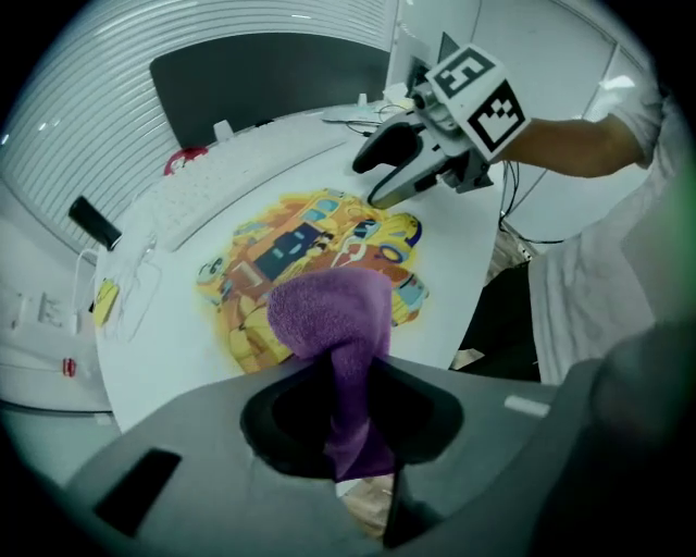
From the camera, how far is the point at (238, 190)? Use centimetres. 18.0 cm
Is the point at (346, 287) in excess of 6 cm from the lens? Yes
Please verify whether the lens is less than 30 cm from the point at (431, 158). Yes
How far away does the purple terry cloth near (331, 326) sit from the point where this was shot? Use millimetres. 91 mm
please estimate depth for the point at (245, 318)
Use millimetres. 132 mm
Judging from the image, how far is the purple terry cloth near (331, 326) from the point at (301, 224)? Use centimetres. 13.2 cm
